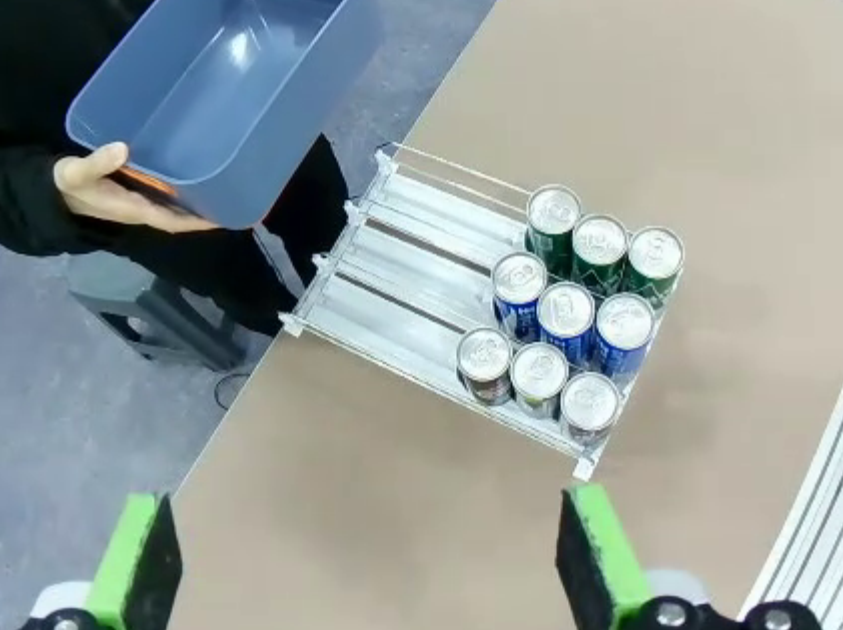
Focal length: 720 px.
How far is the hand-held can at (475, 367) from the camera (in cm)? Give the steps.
Physical size ≈ 4.7 cm
Edge pixels: (457, 367), (509, 367)
Apparent size = 509 − 457 = 52 px
Distance from the camera = focal length × physical size ÷ apparent size = 720 × 4.7 ÷ 52 = 65.1 cm
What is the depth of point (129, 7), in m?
0.660
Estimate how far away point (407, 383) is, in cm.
77.6
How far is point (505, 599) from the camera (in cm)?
66.9
